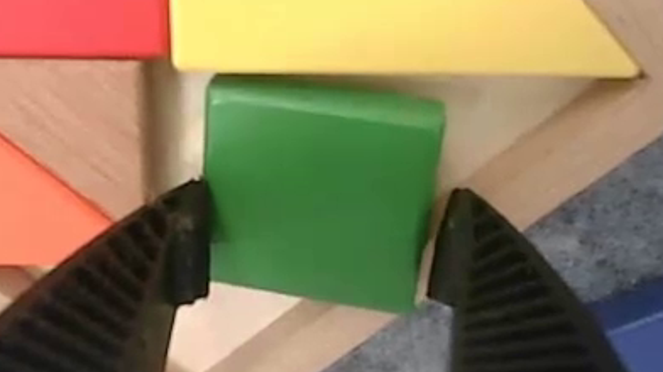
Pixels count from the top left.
How much is the width of the green square? Measure in inches.
=> about 1.4 inches
